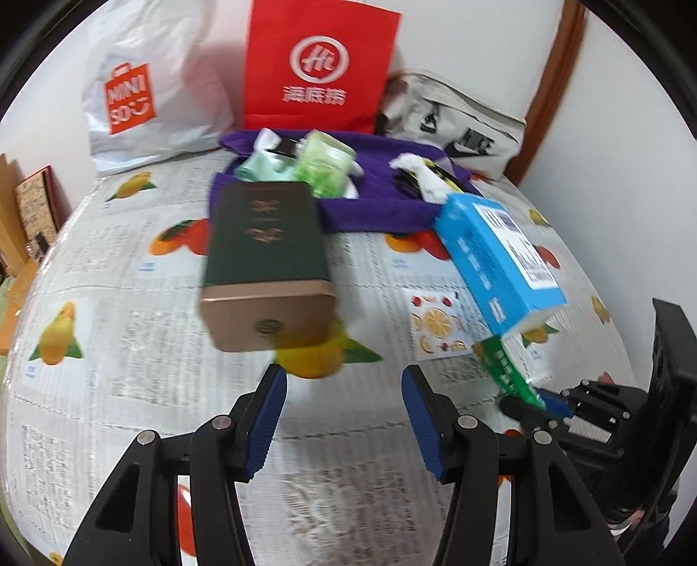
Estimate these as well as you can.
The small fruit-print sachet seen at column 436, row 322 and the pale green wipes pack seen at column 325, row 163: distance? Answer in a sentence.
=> Between the small fruit-print sachet seen at column 436, row 322 and the pale green wipes pack seen at column 325, row 163, the distance is 18.9 cm.
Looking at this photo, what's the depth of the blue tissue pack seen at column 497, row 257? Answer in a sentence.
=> The picture puts the blue tissue pack seen at column 497, row 257 at a depth of 21.2 cm.
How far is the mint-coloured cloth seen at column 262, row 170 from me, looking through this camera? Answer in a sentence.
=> From the look of it, the mint-coloured cloth seen at column 262, row 170 is 24.5 cm from the camera.
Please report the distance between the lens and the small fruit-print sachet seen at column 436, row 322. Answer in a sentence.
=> The small fruit-print sachet seen at column 436, row 322 has a depth from the camera of 22.5 cm.
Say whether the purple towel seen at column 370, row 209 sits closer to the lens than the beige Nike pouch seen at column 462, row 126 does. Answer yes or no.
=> Yes.
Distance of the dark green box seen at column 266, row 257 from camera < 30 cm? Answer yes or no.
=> Yes.
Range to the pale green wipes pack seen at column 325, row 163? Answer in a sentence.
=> From the viewpoint of this photo, the pale green wipes pack seen at column 325, row 163 is 24.6 cm away.
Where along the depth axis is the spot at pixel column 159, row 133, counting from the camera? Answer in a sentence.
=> The depth of the spot at pixel column 159, row 133 is 25.1 cm.
